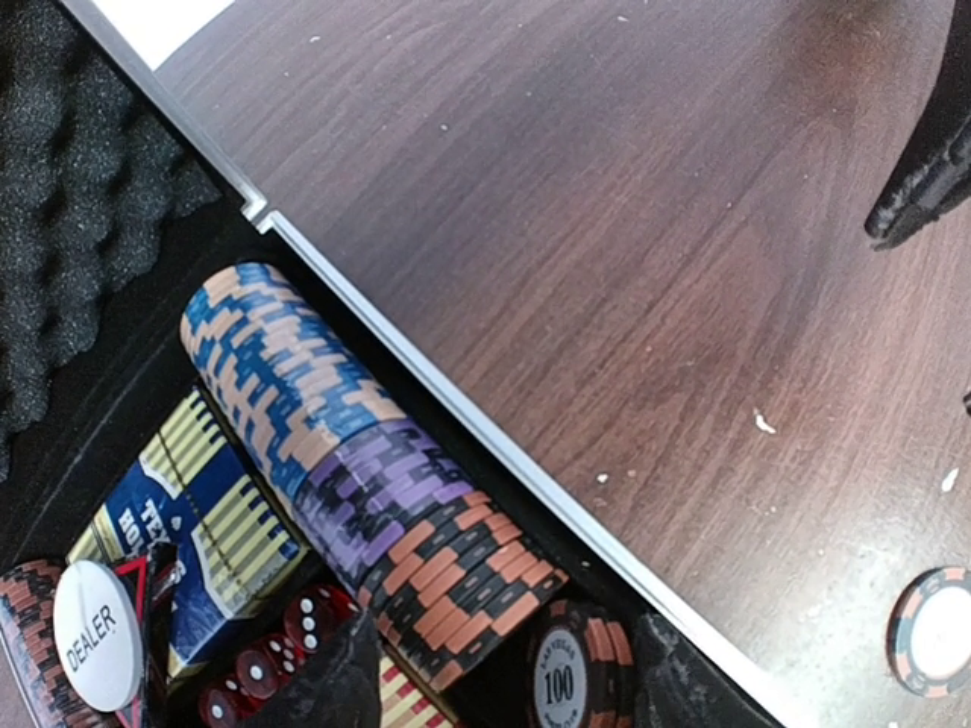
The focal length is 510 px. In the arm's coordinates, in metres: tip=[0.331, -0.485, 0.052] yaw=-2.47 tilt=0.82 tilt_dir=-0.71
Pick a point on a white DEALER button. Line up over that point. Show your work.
White DEALER button: pixel (96, 622)
Spot straight below the gripper: (504, 644)
Error right in the image ≈ -0.121 m
Error up in the image ≈ -0.014 m, ignoring height (the point only appears above the landing spot because of the viewpoint)
Image right, in the arm's axes = (cos(yaw), sin(yaw)) = (cos(-2.47), sin(-2.47)) = (-0.783, -0.622)
Image up, in the arm's axes = (-sin(yaw), cos(yaw)) = (0.622, -0.783)
Move = error right × image right + error up × image up = -0.121 × (-0.783, -0.622) + (-0.014) × (0.622, -0.783) = (0.086, 0.086) m
Goal = tip + move = (0.331, -0.485) + (0.086, 0.086) = (0.417, -0.399) m
Length of the move = √(0.086² + 0.086²) = 0.122 m
Lined up to begin with (within 0.02 m)? 0.122 ≥ 0.02, so no
